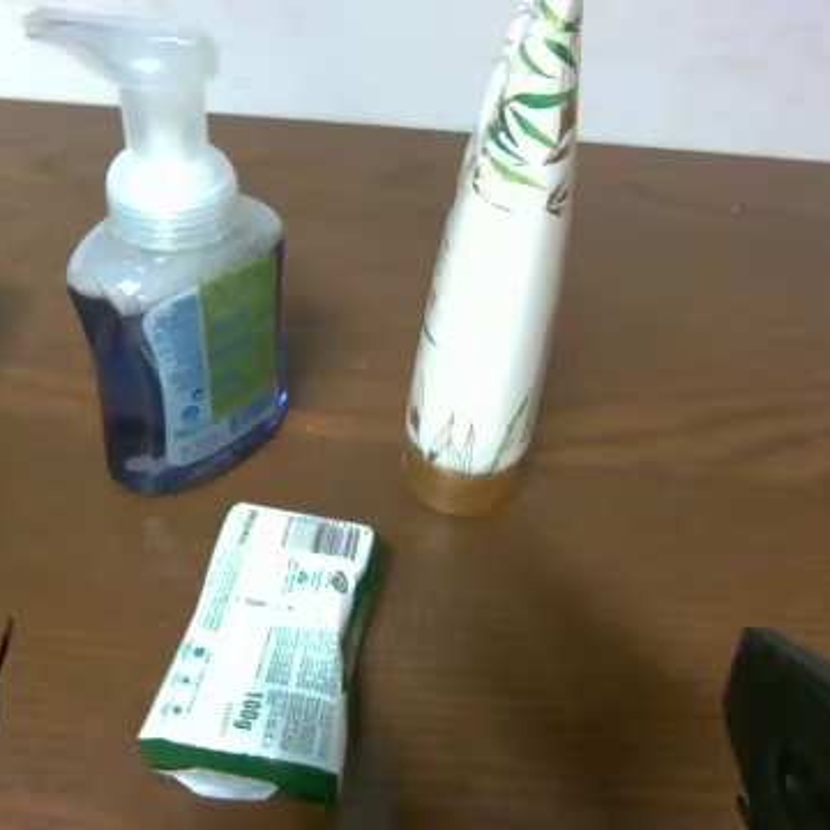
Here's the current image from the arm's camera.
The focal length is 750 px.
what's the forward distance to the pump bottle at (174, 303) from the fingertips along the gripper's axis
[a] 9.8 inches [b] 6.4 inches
b
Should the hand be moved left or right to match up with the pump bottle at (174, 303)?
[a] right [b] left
b
